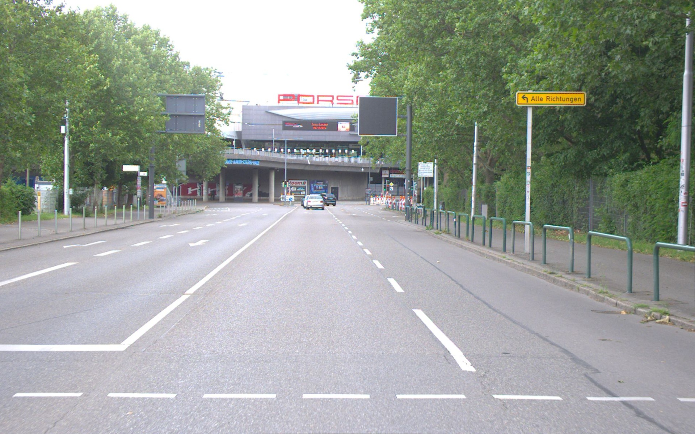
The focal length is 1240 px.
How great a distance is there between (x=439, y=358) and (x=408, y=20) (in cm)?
4405

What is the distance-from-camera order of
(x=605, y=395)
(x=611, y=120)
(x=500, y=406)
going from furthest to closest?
(x=611, y=120), (x=605, y=395), (x=500, y=406)

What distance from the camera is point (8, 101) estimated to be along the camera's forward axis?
40944 millimetres

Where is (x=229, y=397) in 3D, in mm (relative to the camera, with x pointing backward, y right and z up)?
(-9364, -874, -1387)

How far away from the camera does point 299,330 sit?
14.1m

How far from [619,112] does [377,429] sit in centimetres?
3681

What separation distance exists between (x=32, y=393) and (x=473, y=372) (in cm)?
376

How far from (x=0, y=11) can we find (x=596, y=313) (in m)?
27.7

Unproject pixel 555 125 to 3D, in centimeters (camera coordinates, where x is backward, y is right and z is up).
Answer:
(-4321, 731, 302)

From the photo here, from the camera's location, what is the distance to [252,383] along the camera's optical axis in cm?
997

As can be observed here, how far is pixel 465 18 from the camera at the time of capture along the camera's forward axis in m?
44.7

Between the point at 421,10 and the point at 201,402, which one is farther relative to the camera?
the point at 421,10

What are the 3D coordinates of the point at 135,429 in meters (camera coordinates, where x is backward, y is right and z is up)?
(-8.03, -1.36, -1.40)

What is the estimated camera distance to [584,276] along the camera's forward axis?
2308cm

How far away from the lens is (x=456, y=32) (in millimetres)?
51911

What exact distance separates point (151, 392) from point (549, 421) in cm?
306

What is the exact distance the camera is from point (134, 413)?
8.57m

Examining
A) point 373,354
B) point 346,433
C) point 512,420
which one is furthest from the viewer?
point 373,354

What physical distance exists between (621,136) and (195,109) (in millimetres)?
39796

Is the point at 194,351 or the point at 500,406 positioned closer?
the point at 500,406

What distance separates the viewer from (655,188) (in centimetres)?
3582

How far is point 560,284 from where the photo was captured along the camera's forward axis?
22.6 m

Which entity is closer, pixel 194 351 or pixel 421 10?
pixel 194 351
